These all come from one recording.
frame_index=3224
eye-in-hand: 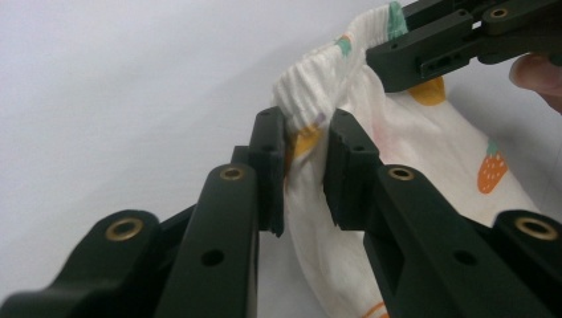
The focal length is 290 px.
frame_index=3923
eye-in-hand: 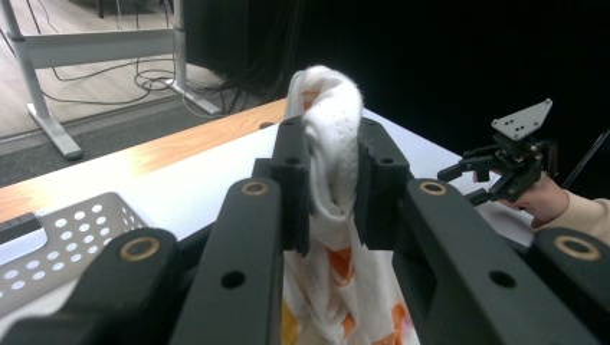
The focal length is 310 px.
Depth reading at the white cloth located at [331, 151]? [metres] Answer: 0.100
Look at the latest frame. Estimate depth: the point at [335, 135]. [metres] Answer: 0.101
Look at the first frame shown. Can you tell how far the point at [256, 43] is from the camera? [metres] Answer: 0.188
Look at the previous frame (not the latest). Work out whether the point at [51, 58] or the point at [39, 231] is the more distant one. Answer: point at [51, 58]
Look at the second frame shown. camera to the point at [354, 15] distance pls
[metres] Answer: 1.315
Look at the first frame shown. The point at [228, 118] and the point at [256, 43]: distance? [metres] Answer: 0.064
